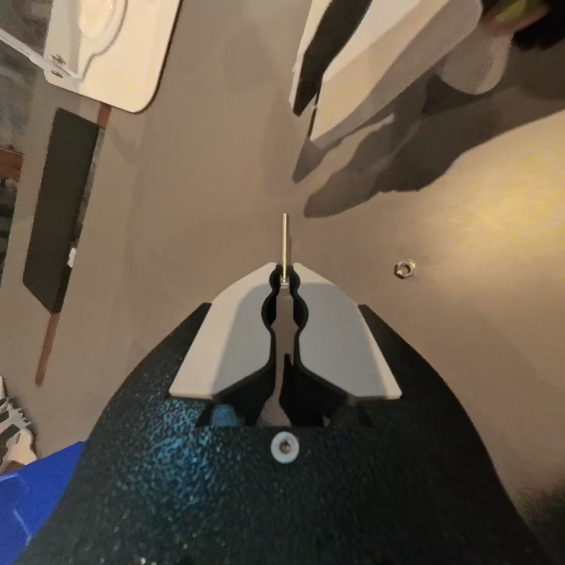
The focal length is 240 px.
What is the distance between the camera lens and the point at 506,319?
0.13 meters

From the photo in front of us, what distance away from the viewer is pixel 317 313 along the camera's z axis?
0.298 ft

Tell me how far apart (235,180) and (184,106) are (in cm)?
9.5

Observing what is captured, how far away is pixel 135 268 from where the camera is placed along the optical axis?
25.5cm

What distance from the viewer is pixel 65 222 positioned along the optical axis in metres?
0.31

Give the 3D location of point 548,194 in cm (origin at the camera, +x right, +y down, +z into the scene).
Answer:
(13.7, -4.5, 12.2)

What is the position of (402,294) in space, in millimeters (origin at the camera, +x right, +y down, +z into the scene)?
(77, 7, 151)

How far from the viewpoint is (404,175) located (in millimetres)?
149

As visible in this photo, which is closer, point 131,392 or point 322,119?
point 131,392

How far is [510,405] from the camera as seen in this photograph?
0.13 meters

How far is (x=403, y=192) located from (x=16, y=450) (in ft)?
1.97

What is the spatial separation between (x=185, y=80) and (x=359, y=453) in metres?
0.30

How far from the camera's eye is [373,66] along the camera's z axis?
7.3 cm

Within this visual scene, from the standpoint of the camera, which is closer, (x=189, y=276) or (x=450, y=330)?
(x=450, y=330)

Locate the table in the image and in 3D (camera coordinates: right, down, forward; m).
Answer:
[198,198], at (-0.076, -0.076, 0.216)

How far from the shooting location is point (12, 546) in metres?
0.19

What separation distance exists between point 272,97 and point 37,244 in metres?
0.39

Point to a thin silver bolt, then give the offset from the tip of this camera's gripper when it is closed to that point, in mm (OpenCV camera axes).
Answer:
(285, 244), offset (1, -15, 10)

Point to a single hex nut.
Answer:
(404, 269)

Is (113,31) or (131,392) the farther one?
(113,31)
